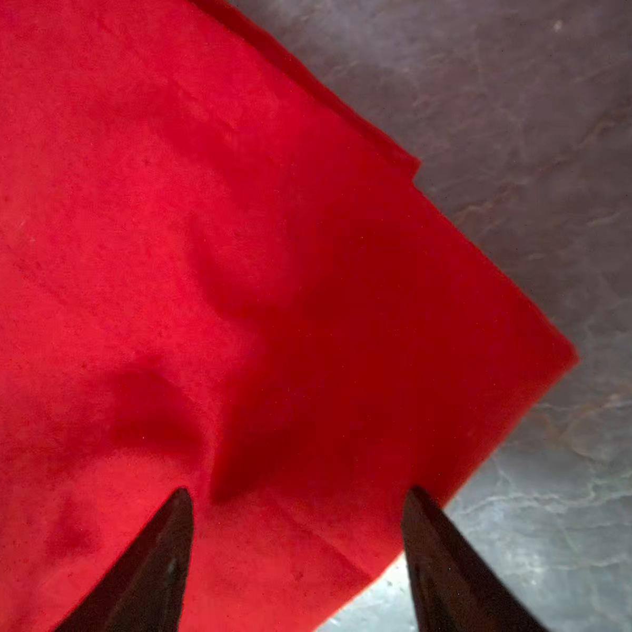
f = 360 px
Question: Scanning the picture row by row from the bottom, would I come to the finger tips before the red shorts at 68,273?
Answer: yes

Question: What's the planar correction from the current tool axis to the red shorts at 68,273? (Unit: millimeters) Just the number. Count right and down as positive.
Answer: (-70, -46)

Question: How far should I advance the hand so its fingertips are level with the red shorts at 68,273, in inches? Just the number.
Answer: 1.8

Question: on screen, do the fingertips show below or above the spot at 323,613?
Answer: above

